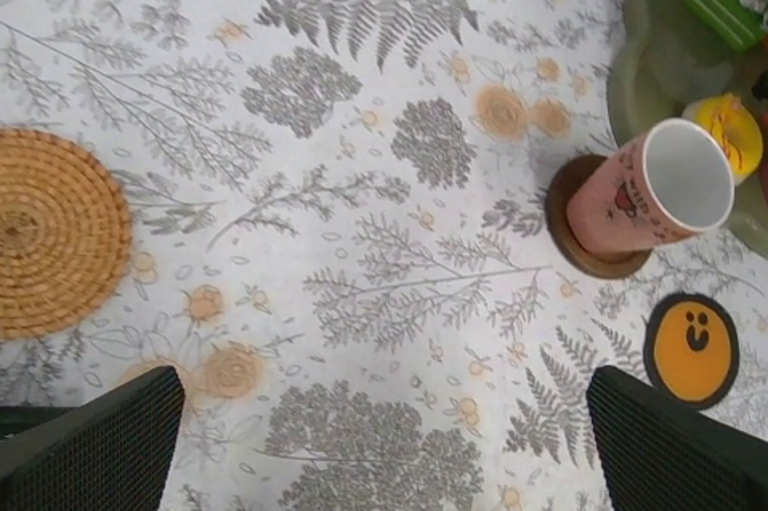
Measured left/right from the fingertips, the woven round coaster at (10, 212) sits 0.19 meters left.
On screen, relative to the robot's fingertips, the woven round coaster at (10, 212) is higher.
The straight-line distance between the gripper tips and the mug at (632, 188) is 0.28 meters.
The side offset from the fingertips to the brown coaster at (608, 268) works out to 0.15 meters right.
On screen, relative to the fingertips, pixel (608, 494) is lower.
